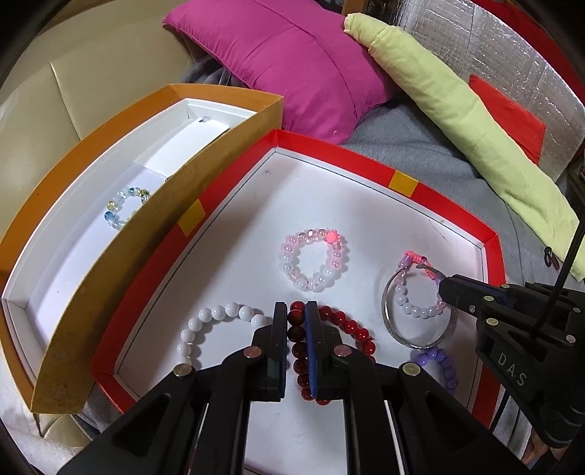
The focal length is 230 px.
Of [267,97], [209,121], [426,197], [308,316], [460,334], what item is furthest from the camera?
[209,121]

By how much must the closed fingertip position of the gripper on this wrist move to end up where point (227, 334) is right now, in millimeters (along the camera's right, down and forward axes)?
(-41, 19, 3)

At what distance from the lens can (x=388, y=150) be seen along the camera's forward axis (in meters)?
0.252

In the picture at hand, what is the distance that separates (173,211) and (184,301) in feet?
0.211

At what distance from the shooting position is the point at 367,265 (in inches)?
6.50

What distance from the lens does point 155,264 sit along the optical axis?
0.133 meters

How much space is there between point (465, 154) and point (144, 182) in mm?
495

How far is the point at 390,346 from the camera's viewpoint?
0.133 meters

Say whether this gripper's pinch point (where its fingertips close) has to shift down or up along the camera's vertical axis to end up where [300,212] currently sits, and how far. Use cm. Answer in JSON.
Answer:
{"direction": "up", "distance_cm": 6.7}

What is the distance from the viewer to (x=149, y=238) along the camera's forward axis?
0.129m

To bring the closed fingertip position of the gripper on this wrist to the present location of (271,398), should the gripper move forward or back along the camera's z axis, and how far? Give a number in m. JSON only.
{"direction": "back", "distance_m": 0.070}

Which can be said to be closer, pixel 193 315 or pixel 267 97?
pixel 193 315

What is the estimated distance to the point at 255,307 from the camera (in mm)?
144

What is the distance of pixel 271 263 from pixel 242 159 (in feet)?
0.318

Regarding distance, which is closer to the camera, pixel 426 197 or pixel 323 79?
pixel 426 197

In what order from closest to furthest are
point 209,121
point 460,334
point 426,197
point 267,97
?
point 460,334
point 426,197
point 267,97
point 209,121

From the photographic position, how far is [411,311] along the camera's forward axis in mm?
146

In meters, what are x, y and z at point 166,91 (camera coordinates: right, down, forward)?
(-0.187, -0.238, 0.233)

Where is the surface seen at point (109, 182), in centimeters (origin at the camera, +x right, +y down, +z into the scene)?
(-20.9, -7.8, 18.6)

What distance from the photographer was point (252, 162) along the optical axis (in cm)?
19.9

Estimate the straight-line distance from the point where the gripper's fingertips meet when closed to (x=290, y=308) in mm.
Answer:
14

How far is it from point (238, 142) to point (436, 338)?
22.8cm

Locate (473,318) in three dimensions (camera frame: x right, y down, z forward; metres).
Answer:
(0.162, 0.061, 0.145)

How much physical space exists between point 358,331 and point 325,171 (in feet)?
0.516

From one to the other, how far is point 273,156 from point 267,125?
35 millimetres

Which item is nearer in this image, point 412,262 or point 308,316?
point 308,316

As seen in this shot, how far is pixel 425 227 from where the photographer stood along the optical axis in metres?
0.191
